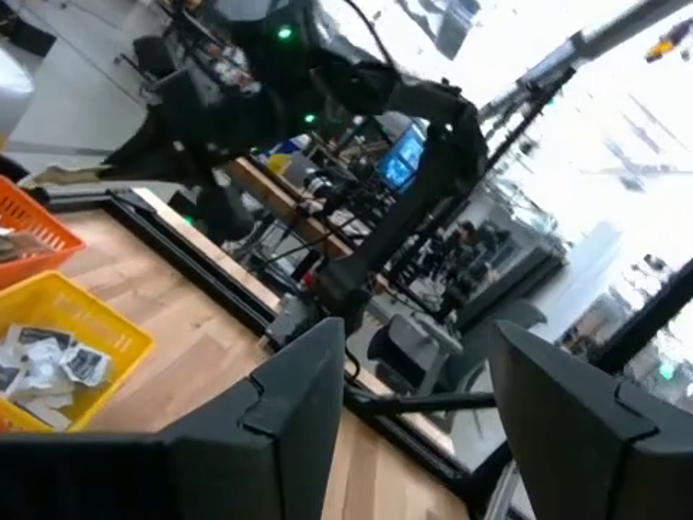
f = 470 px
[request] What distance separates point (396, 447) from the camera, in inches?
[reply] 28.6 in or so.
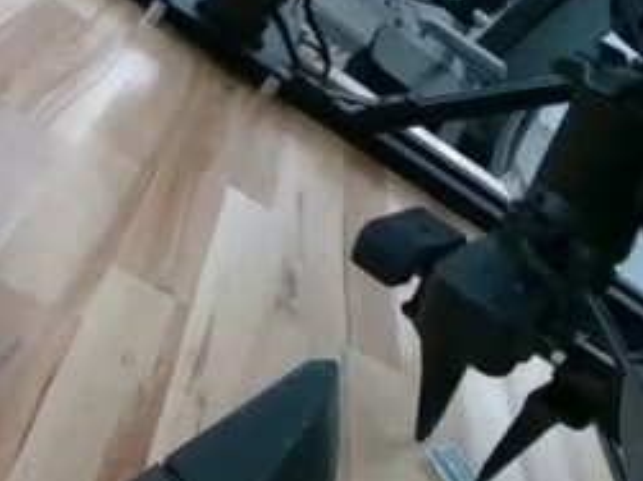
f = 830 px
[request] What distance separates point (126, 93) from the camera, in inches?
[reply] 22.5 in or so.
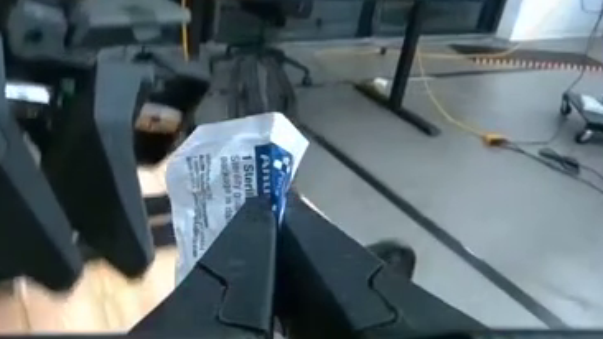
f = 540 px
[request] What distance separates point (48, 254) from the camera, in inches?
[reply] 5.1 in or so.
